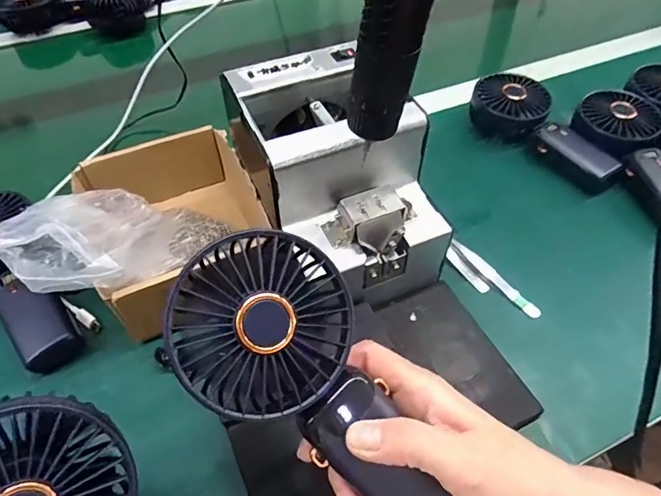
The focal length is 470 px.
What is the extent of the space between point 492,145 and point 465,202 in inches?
3.50

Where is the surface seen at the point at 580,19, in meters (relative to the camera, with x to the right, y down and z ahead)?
(0.573, -0.522, 1.083)

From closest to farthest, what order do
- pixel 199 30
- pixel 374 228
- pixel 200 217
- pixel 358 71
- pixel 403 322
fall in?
pixel 358 71 → pixel 374 228 → pixel 403 322 → pixel 200 217 → pixel 199 30

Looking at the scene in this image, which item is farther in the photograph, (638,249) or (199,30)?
(199,30)

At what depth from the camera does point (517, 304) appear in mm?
416

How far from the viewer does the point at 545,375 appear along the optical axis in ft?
1.229

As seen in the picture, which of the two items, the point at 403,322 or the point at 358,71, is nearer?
the point at 358,71

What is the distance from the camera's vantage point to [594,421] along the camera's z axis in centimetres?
34.8

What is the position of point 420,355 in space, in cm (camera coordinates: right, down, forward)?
(7.1, 8.5, 37.6)

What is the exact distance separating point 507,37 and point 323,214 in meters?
1.009

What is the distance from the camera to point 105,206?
1.246 ft

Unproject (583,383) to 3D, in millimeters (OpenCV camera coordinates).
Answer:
(198, 106, 370)

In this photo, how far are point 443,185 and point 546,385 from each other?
23.9 cm

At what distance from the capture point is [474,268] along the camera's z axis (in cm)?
43.5

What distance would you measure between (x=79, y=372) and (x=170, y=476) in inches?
4.87

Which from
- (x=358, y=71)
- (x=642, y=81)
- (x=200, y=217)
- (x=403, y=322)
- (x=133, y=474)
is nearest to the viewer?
(x=133, y=474)

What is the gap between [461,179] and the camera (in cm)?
52.7

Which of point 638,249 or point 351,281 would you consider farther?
point 638,249

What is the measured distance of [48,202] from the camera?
15.01 inches

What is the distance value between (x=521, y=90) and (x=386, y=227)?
307 mm

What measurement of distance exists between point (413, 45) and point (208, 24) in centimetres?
61.8

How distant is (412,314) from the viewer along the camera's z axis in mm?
400

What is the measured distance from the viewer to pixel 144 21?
78.5cm
